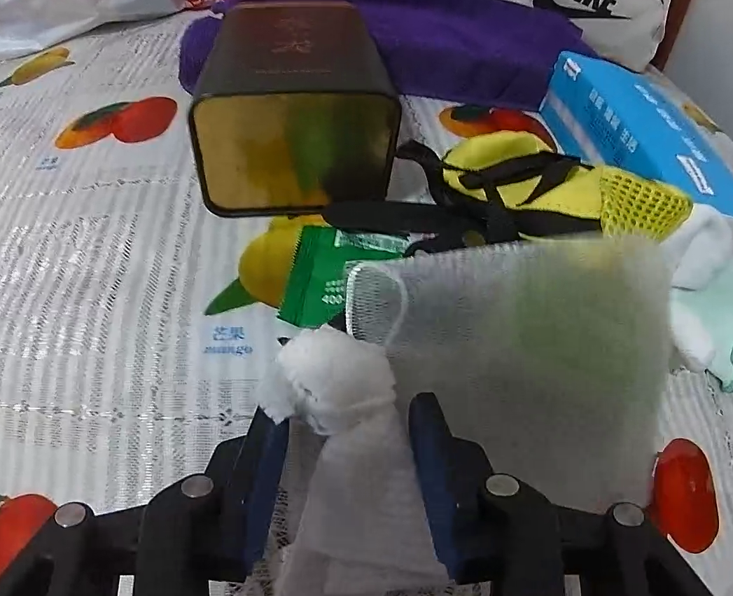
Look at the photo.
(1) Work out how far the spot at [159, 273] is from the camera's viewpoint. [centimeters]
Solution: The depth is 15.9 centimeters.
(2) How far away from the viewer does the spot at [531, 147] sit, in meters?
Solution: That's 0.187 meters.
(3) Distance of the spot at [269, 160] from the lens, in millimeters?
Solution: Its depth is about 161 millimeters.
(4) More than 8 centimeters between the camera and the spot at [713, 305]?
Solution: Yes
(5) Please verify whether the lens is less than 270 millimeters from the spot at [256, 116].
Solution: Yes
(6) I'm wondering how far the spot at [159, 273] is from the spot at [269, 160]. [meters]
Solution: Just about 0.063 meters.
